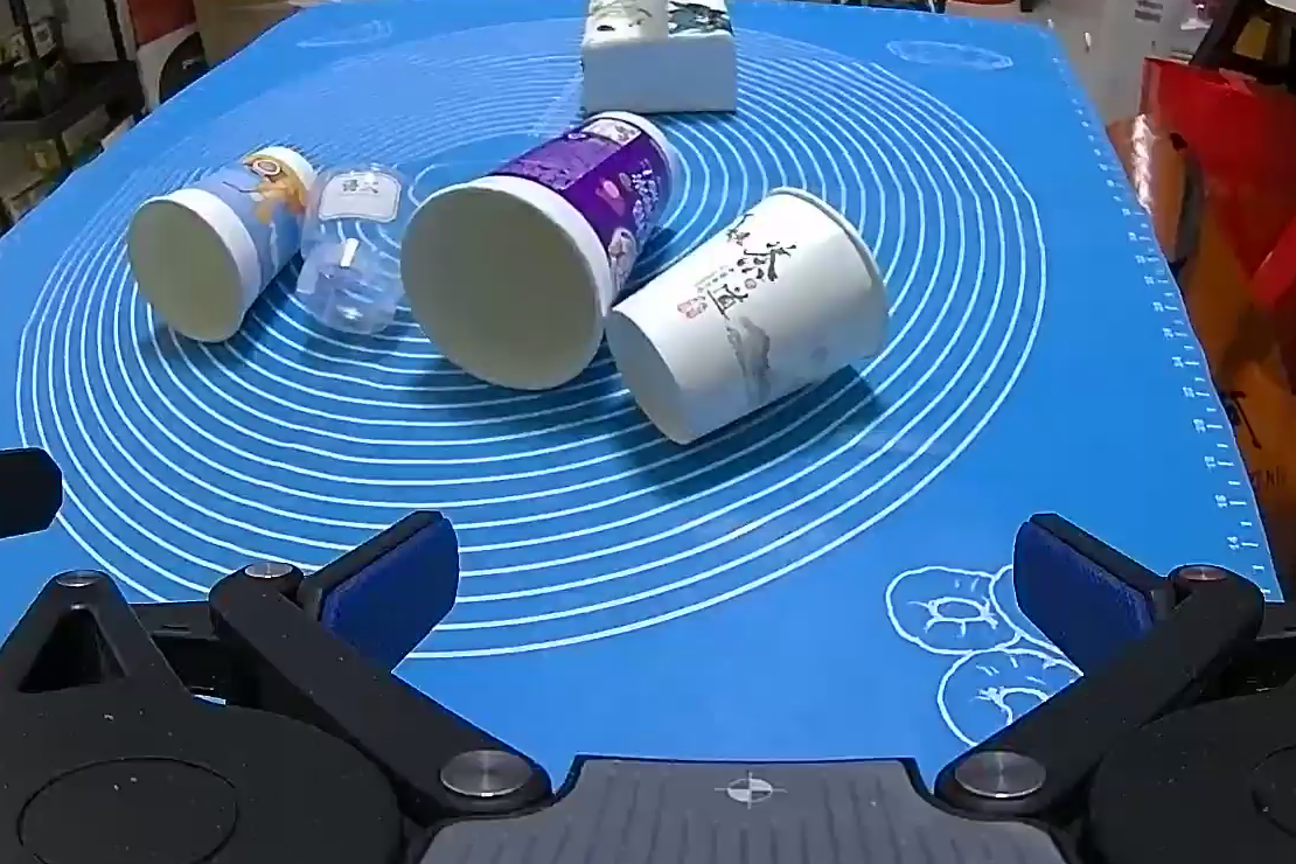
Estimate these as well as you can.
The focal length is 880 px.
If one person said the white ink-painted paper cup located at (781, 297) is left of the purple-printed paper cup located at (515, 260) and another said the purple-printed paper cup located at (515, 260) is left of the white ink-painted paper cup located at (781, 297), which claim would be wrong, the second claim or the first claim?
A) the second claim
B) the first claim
B

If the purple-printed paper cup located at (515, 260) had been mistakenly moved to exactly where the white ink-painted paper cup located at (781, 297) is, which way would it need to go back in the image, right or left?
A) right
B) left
B

